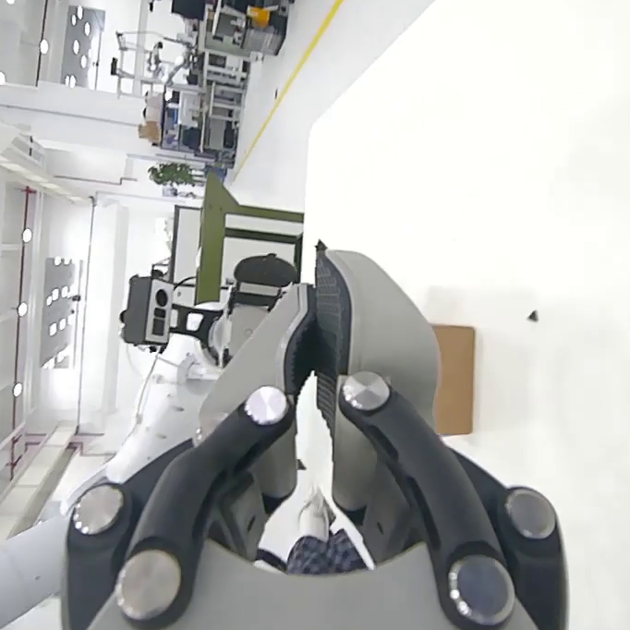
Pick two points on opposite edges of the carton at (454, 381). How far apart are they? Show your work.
True size ≈ 8.3 cm
Edge pixels: (454, 325), (454, 435)
Size in pixels = 435 − 325 = 110 px
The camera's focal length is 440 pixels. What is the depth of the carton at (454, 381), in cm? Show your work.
Distance from the camera = focal length × true size / size in pixels = 440 × 8.3 / 110 = 33.2 cm
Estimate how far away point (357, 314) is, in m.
0.10
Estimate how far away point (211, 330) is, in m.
0.48
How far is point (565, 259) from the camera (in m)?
0.26
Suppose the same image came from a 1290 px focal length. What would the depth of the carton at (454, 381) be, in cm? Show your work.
Distance from the camera = focal length × true size / size in pixels = 1290 × 8.3 / 110 = 97.3 cm
